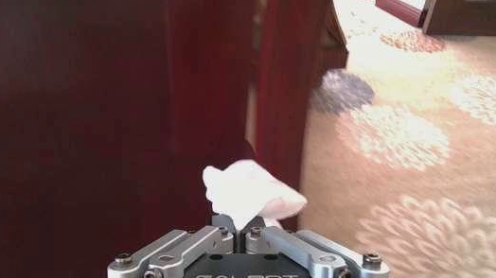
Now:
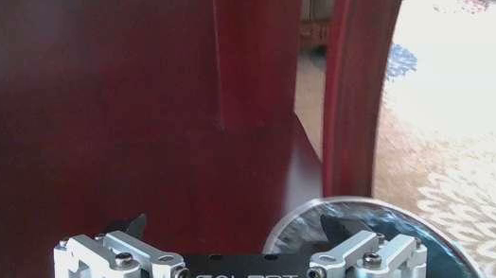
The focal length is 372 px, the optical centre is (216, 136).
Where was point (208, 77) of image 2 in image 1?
[161, 100]
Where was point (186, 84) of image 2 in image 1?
[139, 106]
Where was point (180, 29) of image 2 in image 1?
[134, 53]
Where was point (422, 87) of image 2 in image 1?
[375, 120]
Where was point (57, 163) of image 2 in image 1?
[3, 177]
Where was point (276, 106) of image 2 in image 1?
[228, 132]
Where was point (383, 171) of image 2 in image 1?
[329, 202]
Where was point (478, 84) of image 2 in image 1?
[427, 121]
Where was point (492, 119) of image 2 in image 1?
[435, 155]
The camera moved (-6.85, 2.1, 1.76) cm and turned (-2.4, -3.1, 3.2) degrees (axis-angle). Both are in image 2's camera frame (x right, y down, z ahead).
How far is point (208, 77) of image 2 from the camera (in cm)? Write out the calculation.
Same point in image 1: (161, 100)
Lens distortion: small
With the camera's turn undone = (161, 100) rotated by (2.4, 3.1, -3.2) degrees = (179, 87)
Parallax in x = 179 - 208 = -29 px
Pixels from centre = 179 - 216 = -37 px
Depth = (focal length · move right - pixels from centre · move ahead) / parallax = (372 · (-6.85) - (-37) · 1.76) / (-29) = (-2548.2 - (-65.12)) / (-29) = -2483.08 / (-29) = 85.6 cm
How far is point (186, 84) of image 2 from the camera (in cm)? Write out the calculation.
Same point in image 1: (139, 106)
Lens distortion: small
With the camera's turn undone = (139, 106) rotated by (2.4, 3.1, -3.2) degrees = (158, 94)
Parallax in x = 158 - 186 = -28 px
Pixels from centre = 158 - 216 = -58 px
Depth = (focal length · move right - pixels from centre · move ahead) / parallax = (372 · (-6.85) - (-58) · 1.76) / (-28) = (-2548.2 - (-102.08)) / (-28) = -2446.12 / (-28) = 87.4 cm
